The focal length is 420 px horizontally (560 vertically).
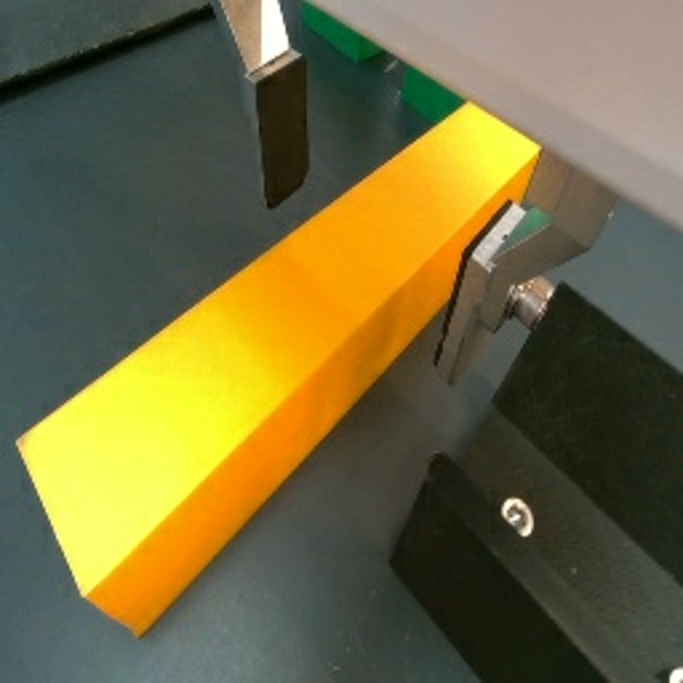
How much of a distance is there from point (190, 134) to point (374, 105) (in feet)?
0.36

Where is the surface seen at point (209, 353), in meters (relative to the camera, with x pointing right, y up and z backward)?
(-0.034, -0.002, -0.116)

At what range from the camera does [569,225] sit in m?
0.08

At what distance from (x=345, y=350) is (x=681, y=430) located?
0.10 metres

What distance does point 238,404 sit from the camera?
4.31 inches

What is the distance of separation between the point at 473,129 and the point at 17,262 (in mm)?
201

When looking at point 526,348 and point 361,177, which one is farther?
point 361,177

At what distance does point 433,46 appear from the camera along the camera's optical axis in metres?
0.06

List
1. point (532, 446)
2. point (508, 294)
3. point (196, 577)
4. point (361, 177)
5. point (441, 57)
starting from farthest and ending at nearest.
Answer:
point (361, 177) → point (532, 446) → point (196, 577) → point (508, 294) → point (441, 57)

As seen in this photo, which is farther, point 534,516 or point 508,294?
point 534,516

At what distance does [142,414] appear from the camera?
106 millimetres

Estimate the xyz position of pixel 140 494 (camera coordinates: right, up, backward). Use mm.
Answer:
(-45, -26, -96)

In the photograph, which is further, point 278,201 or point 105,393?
point 278,201

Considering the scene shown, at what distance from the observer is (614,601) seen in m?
0.12

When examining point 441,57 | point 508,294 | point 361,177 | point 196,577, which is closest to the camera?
point 441,57

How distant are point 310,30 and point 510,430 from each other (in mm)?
257

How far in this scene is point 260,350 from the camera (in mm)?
118

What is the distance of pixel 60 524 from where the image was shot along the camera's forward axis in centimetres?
9.2

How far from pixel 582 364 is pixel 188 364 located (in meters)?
0.12

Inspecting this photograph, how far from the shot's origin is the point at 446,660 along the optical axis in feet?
0.39

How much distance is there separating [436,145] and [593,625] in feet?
0.46

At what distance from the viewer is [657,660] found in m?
0.12

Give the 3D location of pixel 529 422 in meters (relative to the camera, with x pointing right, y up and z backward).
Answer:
(0.068, -0.021, -0.145)
